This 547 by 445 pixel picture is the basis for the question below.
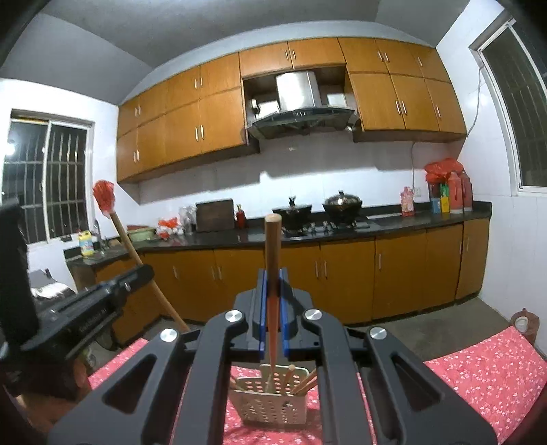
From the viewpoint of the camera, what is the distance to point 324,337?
66 mm

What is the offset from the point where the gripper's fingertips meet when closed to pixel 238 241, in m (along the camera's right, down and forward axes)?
(-0.250, 0.091, 1.373)

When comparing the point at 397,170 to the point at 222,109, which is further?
the point at 397,170

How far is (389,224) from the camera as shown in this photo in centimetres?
137.6

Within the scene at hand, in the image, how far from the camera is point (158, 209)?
2.201 metres

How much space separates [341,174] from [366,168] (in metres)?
0.248

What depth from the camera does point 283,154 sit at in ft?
6.115

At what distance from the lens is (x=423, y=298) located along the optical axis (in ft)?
4.055

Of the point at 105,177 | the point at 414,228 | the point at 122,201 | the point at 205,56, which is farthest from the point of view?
the point at 122,201

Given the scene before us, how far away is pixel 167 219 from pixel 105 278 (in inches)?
43.98

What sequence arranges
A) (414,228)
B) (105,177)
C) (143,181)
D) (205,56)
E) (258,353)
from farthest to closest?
1. (143,181)
2. (105,177)
3. (205,56)
4. (414,228)
5. (258,353)

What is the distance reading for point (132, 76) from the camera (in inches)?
58.86

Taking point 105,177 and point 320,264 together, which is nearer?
point 320,264

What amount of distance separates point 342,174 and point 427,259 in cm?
103.5

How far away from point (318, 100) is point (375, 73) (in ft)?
1.939

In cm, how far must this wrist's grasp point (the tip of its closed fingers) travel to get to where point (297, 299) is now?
3.8

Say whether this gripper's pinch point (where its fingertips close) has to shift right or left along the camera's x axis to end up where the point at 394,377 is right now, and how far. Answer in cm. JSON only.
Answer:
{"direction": "right", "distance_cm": 3.7}

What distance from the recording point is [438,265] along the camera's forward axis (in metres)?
1.178

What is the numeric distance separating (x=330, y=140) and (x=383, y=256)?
112.2cm

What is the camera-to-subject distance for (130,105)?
171.7 centimetres

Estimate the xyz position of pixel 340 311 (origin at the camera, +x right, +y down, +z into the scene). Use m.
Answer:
(0.492, 0.637, 1.379)

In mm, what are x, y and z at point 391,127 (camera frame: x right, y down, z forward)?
(921, -743, 1311)

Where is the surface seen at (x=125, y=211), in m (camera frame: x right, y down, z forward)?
(-1.717, -0.141, 2.026)

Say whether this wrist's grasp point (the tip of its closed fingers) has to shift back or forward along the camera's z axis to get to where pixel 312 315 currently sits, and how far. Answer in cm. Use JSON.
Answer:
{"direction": "back", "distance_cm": 5.1}

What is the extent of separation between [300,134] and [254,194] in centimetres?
70.5

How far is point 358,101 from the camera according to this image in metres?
1.334

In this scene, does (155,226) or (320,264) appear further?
(155,226)
